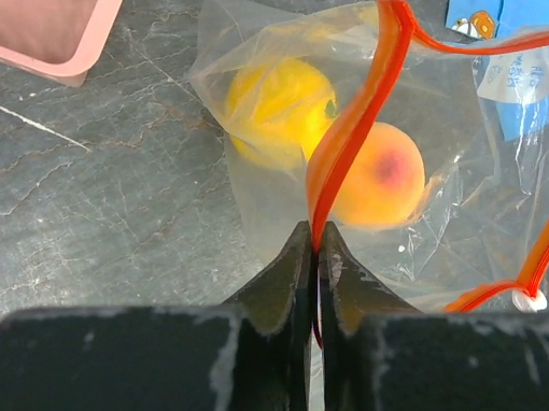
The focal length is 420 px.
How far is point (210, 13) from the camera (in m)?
0.33
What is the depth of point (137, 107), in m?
0.30
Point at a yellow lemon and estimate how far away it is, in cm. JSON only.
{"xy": [280, 105], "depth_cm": 31.0}
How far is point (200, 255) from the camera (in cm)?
32.3
